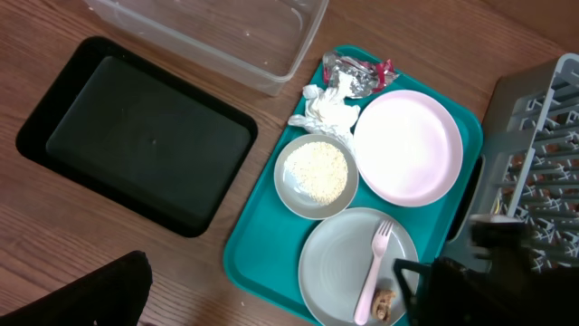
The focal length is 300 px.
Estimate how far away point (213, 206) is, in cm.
43.3
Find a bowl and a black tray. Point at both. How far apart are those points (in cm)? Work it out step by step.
Bowl: at (302, 205), depth: about 43.6 cm
Black tray: at (129, 131), depth: about 42.6 cm
Difference across the image: about 27.4 cm
Depth difference = 43.6 - 42.6 = 1.0 cm
Total distance = sqrt(difference across the image^2 + depth difference^2) = sqrt(27.4^2 + 1.0^2) = 27.4 cm
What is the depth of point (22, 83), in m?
0.41
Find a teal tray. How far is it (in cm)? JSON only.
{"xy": [272, 231], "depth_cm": 44.0}
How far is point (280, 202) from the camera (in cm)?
44.6
